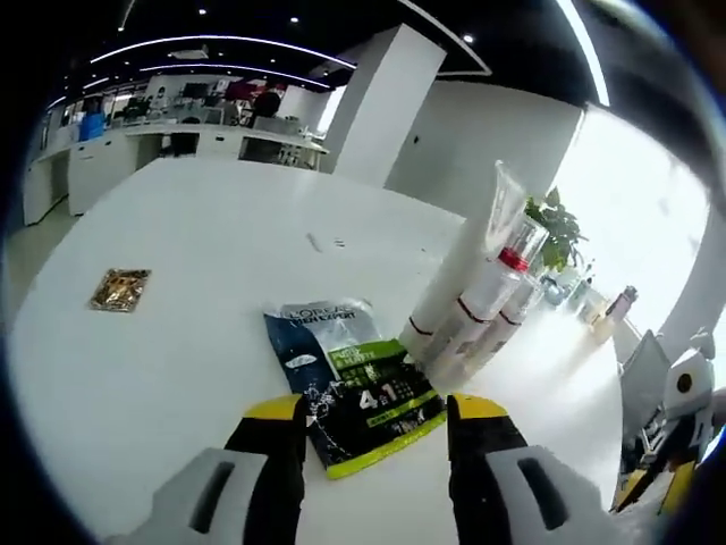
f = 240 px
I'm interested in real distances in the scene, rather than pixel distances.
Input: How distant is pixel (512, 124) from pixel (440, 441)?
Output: Estimated: 297.1 centimetres.
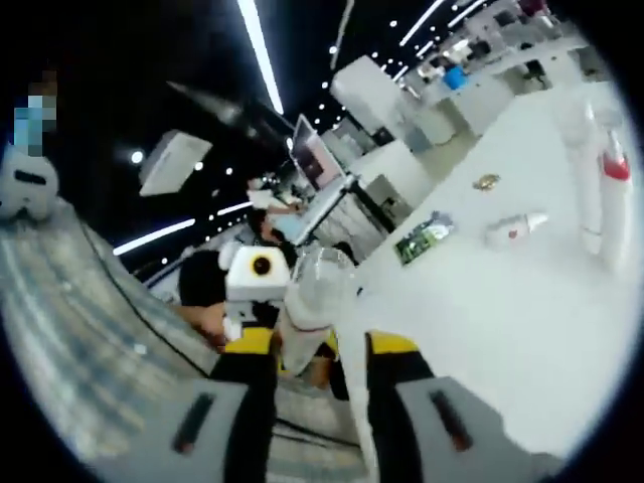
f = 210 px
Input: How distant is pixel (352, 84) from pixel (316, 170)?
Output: Estimated: 416.7 centimetres.
